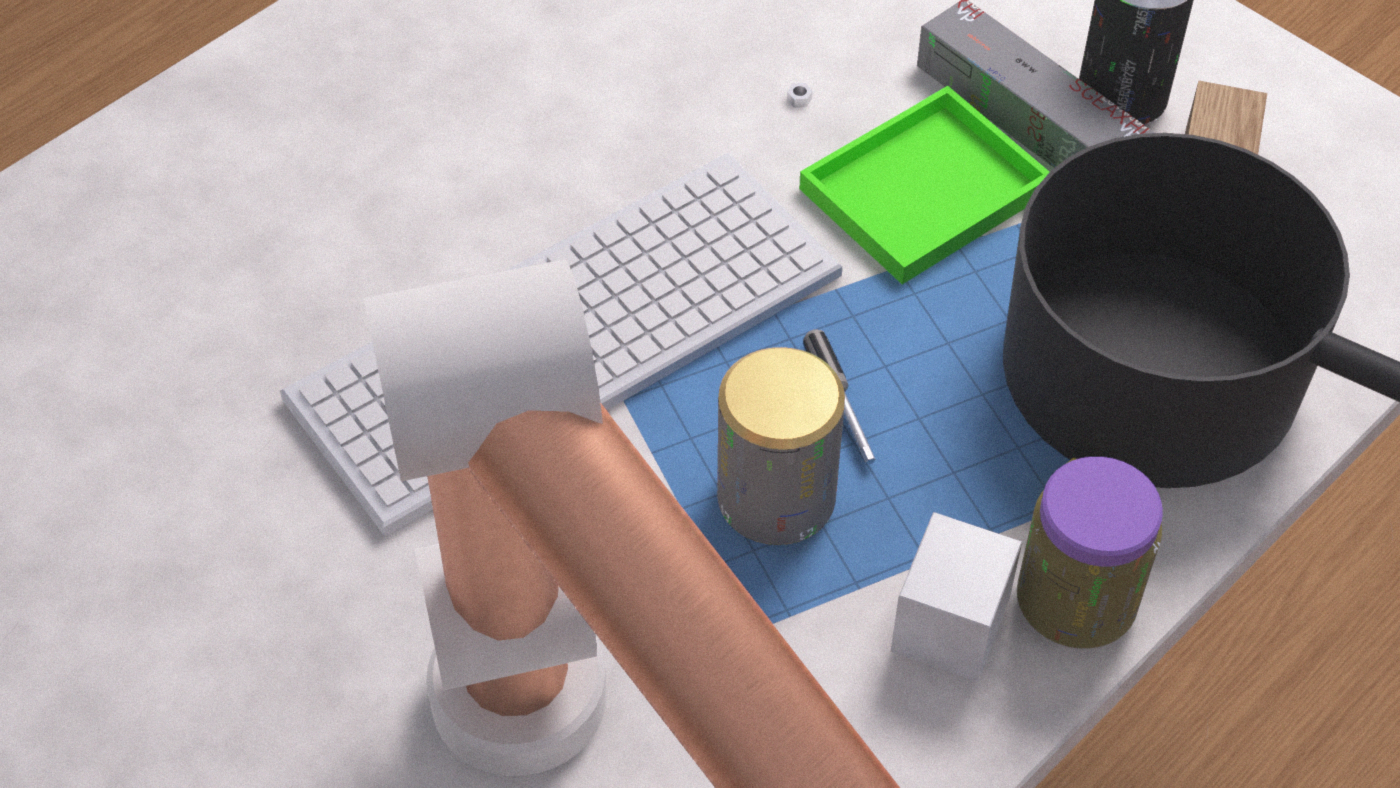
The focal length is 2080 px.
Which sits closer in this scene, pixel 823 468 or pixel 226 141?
pixel 823 468

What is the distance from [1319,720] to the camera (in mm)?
2001

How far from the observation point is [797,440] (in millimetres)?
1195

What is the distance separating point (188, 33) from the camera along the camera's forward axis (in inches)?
101.27

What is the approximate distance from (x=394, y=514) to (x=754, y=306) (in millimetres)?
278

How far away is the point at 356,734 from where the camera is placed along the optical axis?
1.20 m

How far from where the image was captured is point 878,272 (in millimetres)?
1413

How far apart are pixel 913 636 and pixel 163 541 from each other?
0.46 m

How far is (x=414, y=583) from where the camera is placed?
1.26 metres

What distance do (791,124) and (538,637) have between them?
534 millimetres

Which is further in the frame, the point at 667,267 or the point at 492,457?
the point at 667,267

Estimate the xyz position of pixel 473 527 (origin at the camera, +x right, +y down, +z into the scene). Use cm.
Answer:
(-10.3, 6.1, 94.9)

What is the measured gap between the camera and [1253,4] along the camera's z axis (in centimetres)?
260.2

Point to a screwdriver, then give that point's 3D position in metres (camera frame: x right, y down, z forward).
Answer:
(826, 352), at (0.082, -0.027, 1.351)

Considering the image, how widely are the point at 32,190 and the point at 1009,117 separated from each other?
69.0cm

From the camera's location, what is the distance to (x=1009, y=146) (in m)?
1.46

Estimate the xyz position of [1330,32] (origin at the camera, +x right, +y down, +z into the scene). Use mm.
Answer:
(779, -447, 2572)

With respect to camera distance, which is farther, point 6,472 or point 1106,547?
point 6,472
